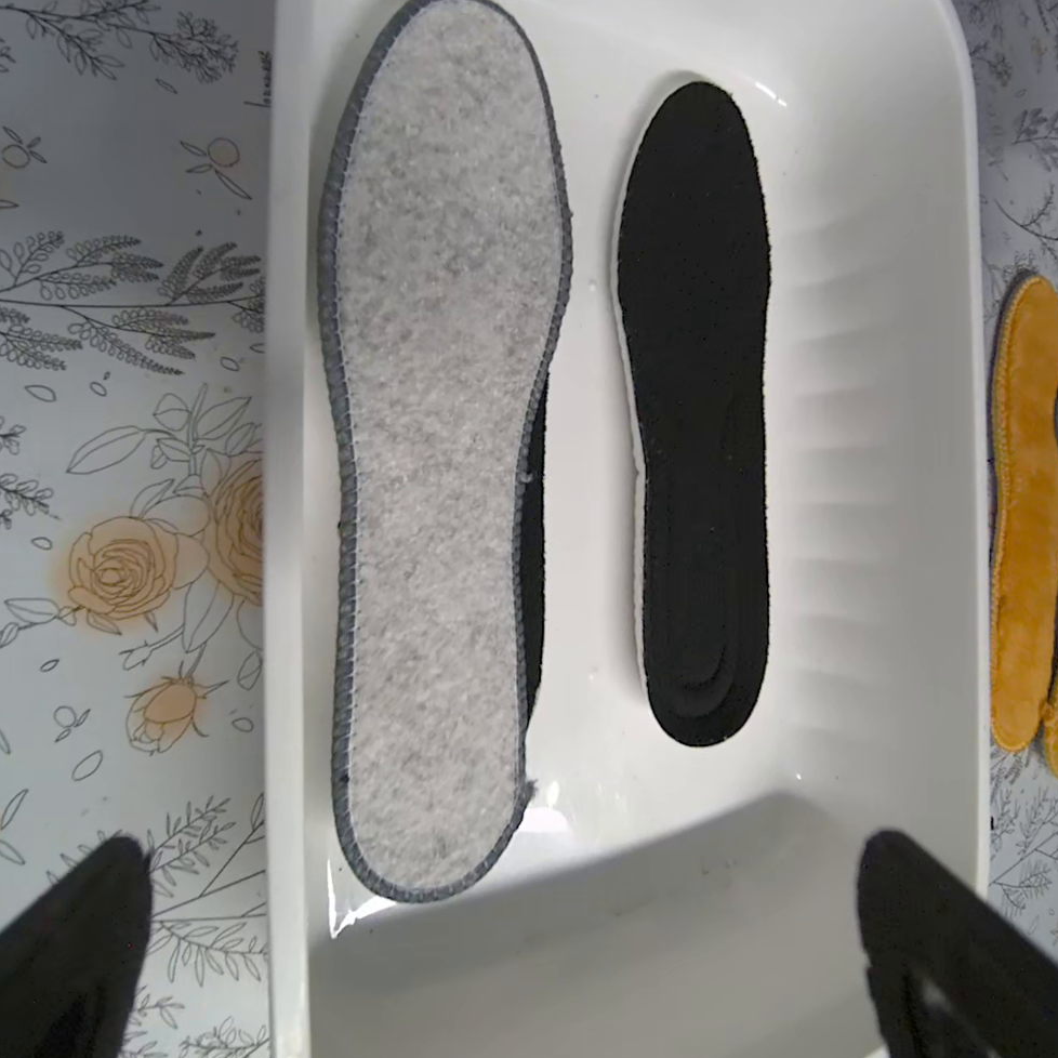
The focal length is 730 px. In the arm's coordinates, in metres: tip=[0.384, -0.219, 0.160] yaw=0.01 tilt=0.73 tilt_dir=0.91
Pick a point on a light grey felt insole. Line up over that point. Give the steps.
Light grey felt insole: pixel (441, 436)
Where the gripper would land: (268, 670)
Gap right in the image ~ 0.043 m
Gap up in the image ~ 0.065 m
Image right, in the arm's axes = (cos(yaw), sin(yaw)) = (cos(0.01), sin(0.01)) = (1.000, 0.010)
Image up, in the arm's axes = (-sin(yaw), cos(yaw)) = (-0.010, 1.000)
Move = gap right * image right + gap up * image up = 0.043 * (1.000, 0.010) + 0.065 * (-0.010, 1.000) = (0.042, 0.065) m
Target = tip + move = (0.384, -0.219) + (0.042, 0.065) = (0.426, -0.154) m
Distance to move = sqrt(0.042**2 + 0.065**2) = 0.077 m
Lined up to begin with (within 0.02 m)? 0.077 >= 0.02, so no
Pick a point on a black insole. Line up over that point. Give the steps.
Black insole: pixel (700, 413)
Where the gripper would land: (268, 670)
Gap right in the image ~ 0.154 m
Gap up in the image ~ 0.077 m
Image right, in the arm's axes = (cos(yaw), sin(yaw)) = (cos(0.01), sin(0.01)) = (1.000, 0.010)
Image up, in the arm's axes = (-sin(yaw), cos(yaw)) = (-0.010, 1.000)
Move = gap right * image right + gap up * image up = 0.154 * (1.000, 0.010) + 0.077 * (-0.010, 1.000) = (0.153, 0.079) m
Target = tip + move = (0.384, -0.219) + (0.153, 0.079) = (0.537, -0.140) m
Distance to move = sqrt(0.153**2 + 0.079**2) = 0.172 m
Lined up to begin with (within 0.02 m)? 0.172 >= 0.02, so no
